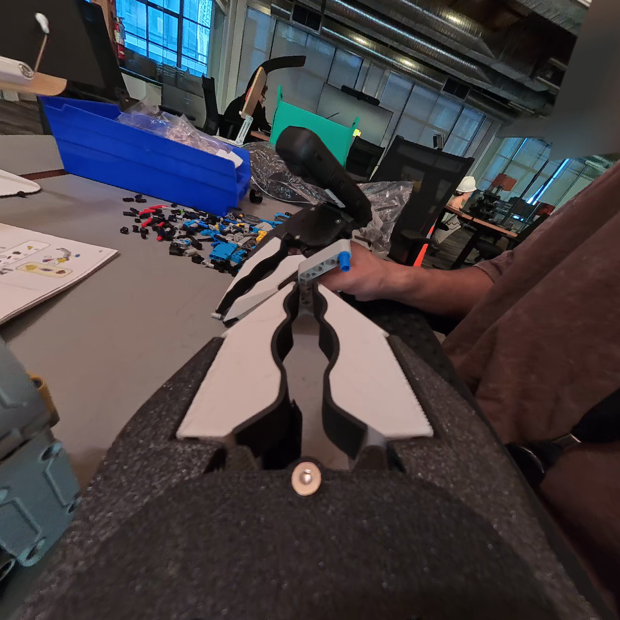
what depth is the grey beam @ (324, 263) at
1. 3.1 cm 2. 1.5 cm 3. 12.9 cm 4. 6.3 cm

3. 12.9 cm

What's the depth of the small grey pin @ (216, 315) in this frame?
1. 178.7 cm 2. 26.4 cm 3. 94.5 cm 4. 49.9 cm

2. 26.4 cm

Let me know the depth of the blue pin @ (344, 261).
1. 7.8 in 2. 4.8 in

2. 4.8 in

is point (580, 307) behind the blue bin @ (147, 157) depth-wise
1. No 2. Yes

1. No

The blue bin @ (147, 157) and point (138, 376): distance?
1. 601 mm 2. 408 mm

2. 408 mm

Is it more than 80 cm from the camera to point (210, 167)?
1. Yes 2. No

2. No

